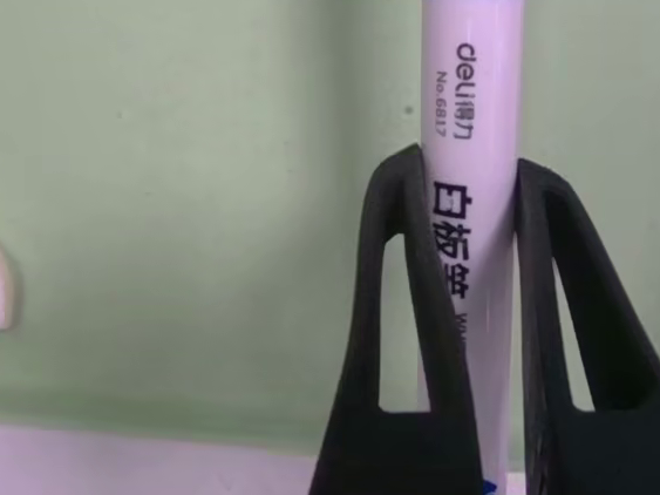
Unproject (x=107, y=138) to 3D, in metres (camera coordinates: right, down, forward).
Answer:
(-0.056, -0.028, 0.200)

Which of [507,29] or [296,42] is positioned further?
[296,42]

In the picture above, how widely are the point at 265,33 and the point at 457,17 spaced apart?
90 mm

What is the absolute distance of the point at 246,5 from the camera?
0.609ft

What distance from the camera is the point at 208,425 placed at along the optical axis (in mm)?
217

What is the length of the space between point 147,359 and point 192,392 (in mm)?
15

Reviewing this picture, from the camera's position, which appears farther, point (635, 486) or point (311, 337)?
point (311, 337)

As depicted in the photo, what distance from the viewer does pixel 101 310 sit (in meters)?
0.213

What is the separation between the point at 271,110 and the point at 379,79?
2.8cm

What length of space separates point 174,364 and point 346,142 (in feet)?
0.254

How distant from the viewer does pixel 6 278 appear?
21.2cm

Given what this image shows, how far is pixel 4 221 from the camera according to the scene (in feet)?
0.690

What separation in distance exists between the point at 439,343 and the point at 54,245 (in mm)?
144

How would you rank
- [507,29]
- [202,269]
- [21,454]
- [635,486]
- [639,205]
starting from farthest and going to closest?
[21,454], [202,269], [639,205], [507,29], [635,486]

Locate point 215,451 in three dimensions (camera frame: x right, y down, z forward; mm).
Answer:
(-31, 57, 221)

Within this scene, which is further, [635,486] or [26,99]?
[26,99]

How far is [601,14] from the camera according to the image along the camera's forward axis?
0.173 meters

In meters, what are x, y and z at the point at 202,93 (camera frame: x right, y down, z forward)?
(-0.032, -0.039, 0.193)

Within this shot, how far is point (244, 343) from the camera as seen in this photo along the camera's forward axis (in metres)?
0.209

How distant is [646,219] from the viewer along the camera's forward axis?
7.23 inches

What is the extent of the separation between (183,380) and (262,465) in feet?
0.108

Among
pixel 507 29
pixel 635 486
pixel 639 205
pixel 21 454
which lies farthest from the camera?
pixel 21 454

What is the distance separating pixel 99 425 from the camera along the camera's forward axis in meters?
0.219
